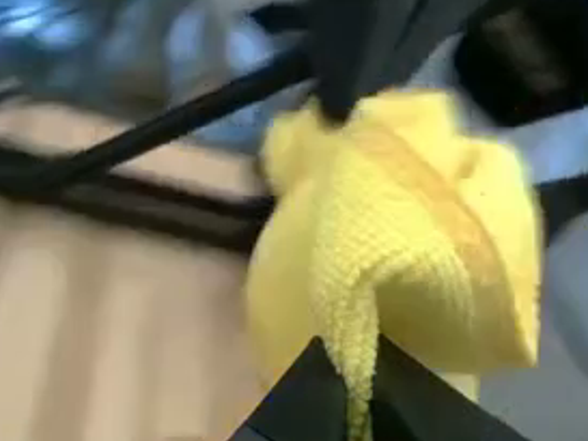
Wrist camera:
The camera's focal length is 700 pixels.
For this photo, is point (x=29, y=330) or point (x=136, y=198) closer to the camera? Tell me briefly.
In the depth comparison of point (x=29, y=330) and point (x=136, y=198), the closer one is point (x=29, y=330).

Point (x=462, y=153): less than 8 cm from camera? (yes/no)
No

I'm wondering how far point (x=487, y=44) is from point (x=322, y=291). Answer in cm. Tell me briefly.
The vector from point (x=322, y=291) to point (x=487, y=44) has a length of 17.6 cm.

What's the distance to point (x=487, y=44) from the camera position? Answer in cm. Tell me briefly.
The estimated depth of point (x=487, y=44) from the camera is 24.8 cm.

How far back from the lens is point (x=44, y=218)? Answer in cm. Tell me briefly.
The estimated depth of point (x=44, y=218) from the camera is 65.7 cm.

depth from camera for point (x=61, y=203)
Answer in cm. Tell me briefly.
From where the picture was taken, point (x=61, y=203) is about 67.8 cm away.

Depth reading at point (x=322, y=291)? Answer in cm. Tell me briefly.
Along the camera's viewing axis, point (x=322, y=291) is 10.0 cm out.

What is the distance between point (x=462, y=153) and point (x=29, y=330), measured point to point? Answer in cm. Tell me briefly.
distance from point (x=462, y=153) to point (x=29, y=330) is roughly 50.3 cm

